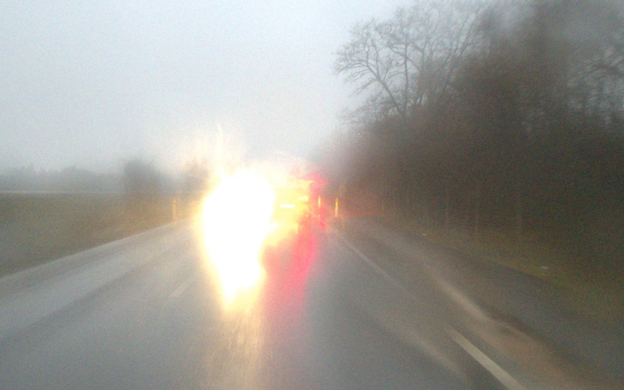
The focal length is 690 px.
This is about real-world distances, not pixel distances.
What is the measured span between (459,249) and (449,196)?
1477 centimetres

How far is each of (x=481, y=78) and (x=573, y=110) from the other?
508 cm

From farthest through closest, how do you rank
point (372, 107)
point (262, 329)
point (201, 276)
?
point (372, 107) > point (201, 276) > point (262, 329)

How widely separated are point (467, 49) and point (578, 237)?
27.2 feet

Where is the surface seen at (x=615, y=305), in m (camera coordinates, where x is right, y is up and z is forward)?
(4.80, -1.66, 11.02)

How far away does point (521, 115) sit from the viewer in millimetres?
19126

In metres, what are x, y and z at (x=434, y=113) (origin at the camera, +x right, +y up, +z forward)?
(4.73, 3.01, 26.78)

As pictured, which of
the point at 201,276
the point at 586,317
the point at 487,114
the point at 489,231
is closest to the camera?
the point at 586,317

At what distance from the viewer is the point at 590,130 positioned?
701 inches

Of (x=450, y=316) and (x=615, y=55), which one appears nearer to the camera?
(x=450, y=316)

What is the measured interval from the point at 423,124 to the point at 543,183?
702cm

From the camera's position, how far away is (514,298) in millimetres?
11032

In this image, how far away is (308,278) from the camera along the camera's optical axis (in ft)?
77.9

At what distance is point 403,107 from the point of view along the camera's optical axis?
37620 mm

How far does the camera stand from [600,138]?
17.8 metres

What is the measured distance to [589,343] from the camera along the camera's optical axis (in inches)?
316

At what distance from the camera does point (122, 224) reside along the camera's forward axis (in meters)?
38.2

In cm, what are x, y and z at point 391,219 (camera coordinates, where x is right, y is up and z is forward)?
(424, -125, 3721)

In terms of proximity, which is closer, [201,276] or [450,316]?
[450,316]

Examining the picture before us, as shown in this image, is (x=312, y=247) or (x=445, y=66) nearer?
(x=312, y=247)

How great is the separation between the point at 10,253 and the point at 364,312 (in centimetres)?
1120

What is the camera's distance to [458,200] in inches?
1235

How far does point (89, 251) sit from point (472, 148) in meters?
14.7
